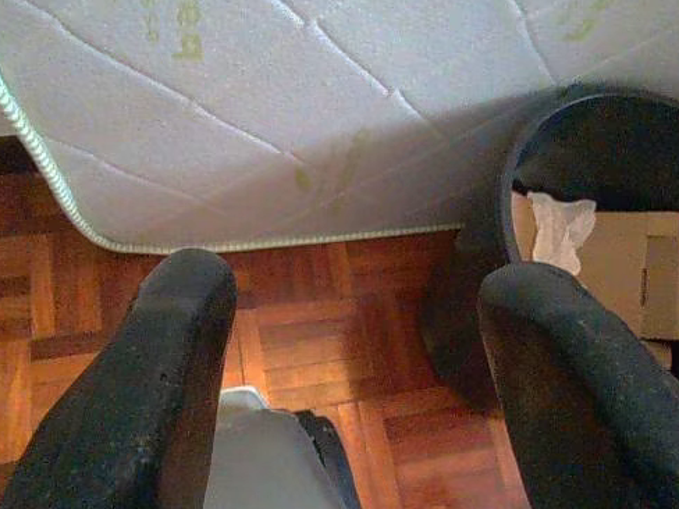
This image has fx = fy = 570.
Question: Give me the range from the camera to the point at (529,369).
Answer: 3.3 inches from the camera.

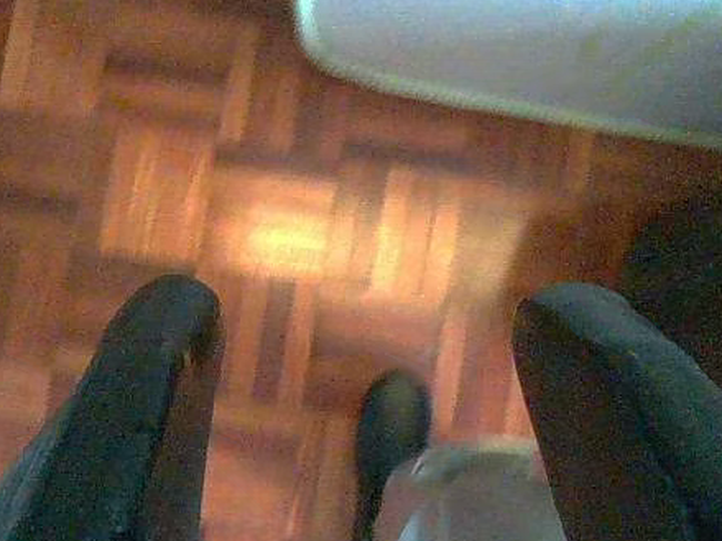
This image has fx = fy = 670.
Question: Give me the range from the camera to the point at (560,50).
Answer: 20.0 inches from the camera.

